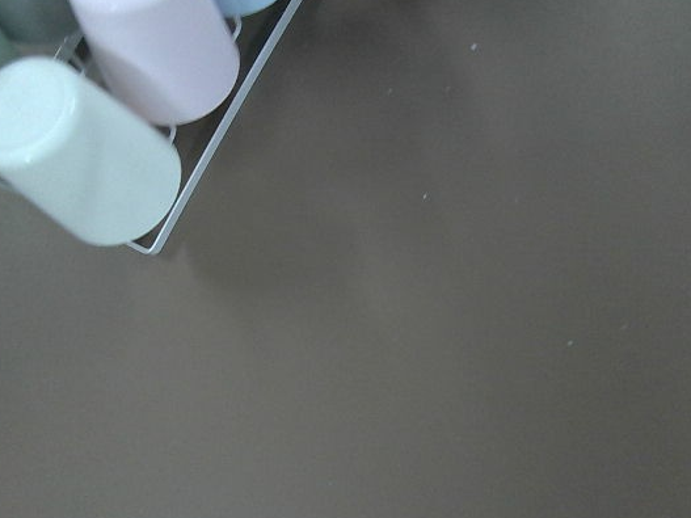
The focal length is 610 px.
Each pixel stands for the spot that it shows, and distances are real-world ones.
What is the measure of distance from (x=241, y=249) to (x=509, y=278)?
0.179 metres

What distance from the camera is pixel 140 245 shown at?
0.414 meters

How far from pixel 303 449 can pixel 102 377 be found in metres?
0.145

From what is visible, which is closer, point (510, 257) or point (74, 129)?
point (74, 129)

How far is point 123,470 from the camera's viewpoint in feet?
1.312

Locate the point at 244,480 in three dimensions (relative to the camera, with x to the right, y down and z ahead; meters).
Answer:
(-0.067, 0.147, 0.397)

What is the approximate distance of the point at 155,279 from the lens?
0.413 m

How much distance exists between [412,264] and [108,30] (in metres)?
0.229

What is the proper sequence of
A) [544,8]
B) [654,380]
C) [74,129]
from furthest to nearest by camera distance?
[544,8] → [654,380] → [74,129]

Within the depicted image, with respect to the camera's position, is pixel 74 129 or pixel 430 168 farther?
pixel 430 168

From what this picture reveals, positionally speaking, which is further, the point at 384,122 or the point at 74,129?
the point at 384,122

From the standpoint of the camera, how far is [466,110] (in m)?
0.419

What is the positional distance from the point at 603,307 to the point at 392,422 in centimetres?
15.6

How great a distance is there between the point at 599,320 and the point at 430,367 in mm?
113

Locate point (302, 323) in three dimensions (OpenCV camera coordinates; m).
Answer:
(-0.029, 0.043, 0.407)

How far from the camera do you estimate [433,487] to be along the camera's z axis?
1.291 ft

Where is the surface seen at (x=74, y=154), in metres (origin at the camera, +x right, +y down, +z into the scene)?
(-0.121, -0.047, 0.268)

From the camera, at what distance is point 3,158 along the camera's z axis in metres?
0.258

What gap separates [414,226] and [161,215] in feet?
0.552

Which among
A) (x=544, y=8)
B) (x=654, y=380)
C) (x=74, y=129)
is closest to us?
(x=74, y=129)

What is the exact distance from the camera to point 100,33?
10.91 inches

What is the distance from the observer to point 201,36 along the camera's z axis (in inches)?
11.92

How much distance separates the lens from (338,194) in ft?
1.363
